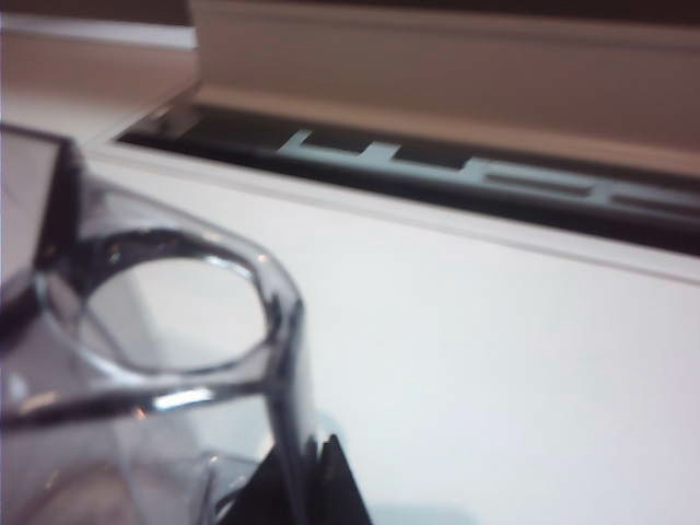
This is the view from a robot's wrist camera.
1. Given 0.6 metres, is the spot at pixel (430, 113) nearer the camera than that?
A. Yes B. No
A
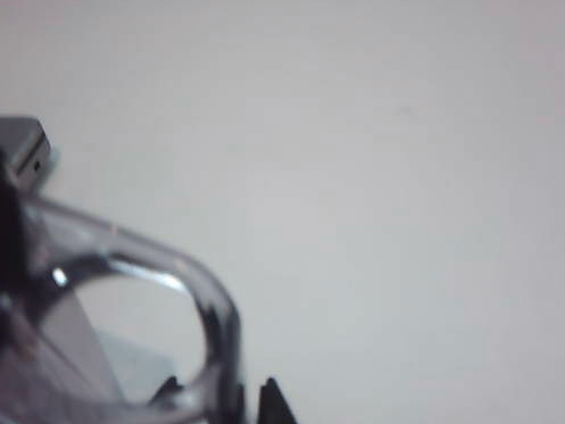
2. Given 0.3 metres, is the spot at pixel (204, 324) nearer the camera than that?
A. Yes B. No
A
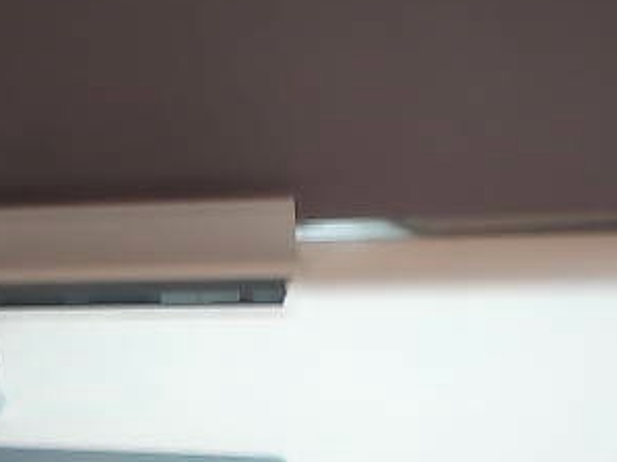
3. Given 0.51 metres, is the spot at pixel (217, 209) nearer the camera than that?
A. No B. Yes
A
